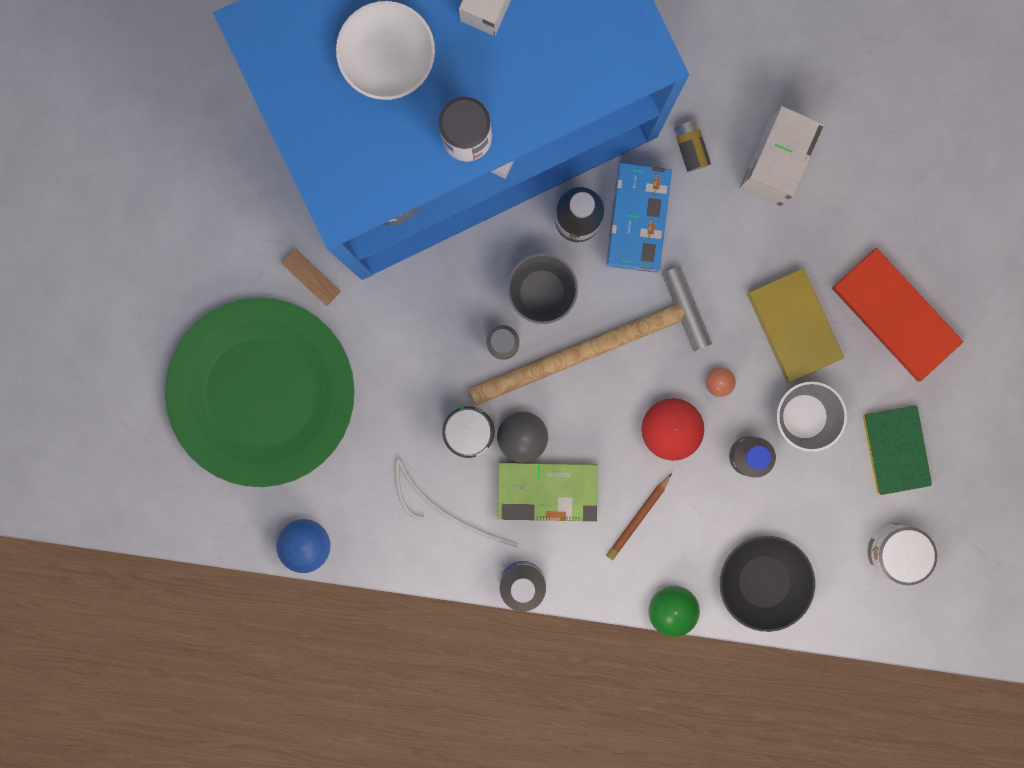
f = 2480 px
What's the depth to the plate at 259,392?
Answer: About 3.25 m.
The box at 897,315 to the bowl at 385,50, how far?
Answer: About 0.89 m.
am i right that the bottle at 502,342 is further from camera than the point at 506,128
Answer: Yes.
What's the camera's distance to the box at 897,315?
Answer: About 3.22 m.
farther from camera: the bowl at 385,50 or the point at 225,60?
Answer: The point at 225,60.
